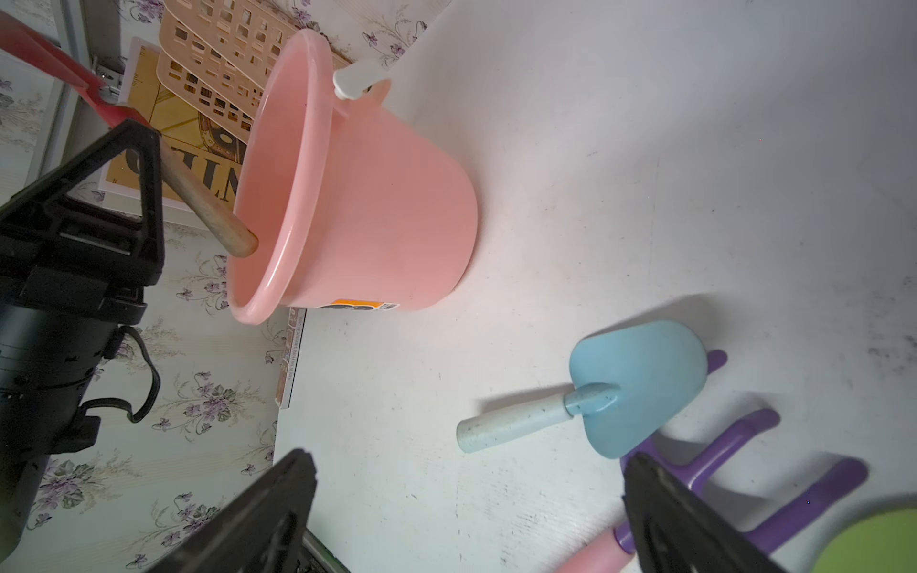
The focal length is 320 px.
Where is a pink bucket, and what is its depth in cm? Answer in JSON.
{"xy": [358, 204], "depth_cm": 22.5}
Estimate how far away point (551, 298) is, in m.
0.265
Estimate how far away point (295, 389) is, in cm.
64.2
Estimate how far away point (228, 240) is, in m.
0.234
